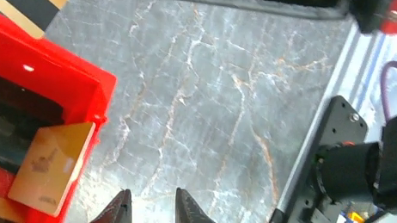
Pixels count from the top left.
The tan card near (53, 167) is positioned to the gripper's left.
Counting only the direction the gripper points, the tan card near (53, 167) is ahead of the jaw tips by 4.0 cm.
